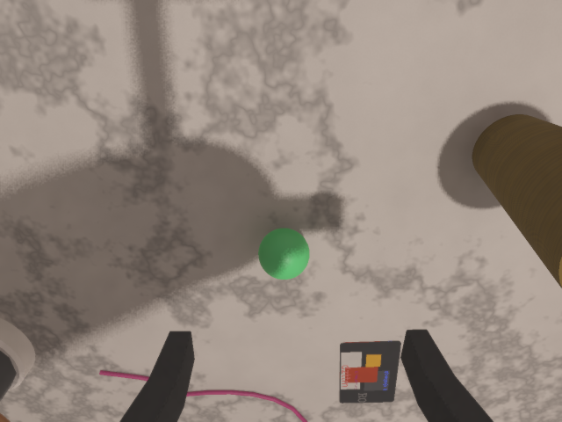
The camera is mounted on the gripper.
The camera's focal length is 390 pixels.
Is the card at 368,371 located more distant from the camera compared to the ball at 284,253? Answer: Yes
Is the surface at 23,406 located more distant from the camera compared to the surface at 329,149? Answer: Yes
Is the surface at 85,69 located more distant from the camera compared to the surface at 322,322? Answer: No
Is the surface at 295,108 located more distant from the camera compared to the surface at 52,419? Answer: No
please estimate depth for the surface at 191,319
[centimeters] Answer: 33.8 centimetres
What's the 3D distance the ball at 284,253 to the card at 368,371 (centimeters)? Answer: 17.9 centimetres
